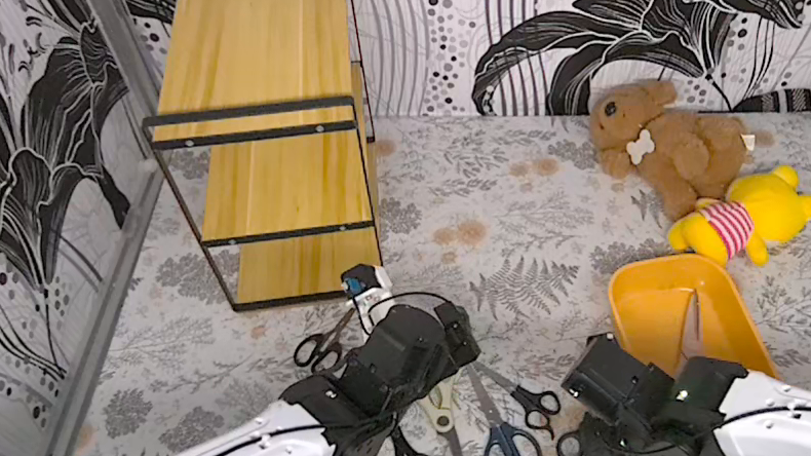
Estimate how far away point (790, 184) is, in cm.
107.2
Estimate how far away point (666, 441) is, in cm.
59.8
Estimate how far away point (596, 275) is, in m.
1.048
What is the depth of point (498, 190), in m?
1.149
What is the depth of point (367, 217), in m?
0.892
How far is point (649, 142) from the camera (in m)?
1.082
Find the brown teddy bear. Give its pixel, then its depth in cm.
(687, 160), 103.4 cm
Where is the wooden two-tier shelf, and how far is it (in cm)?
(270, 156), 95.7 cm
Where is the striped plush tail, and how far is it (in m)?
(775, 100), 1.238 m
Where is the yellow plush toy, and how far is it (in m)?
(754, 215), 1.025 m
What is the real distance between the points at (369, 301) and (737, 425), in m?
0.381
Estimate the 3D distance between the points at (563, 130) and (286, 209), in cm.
50.2
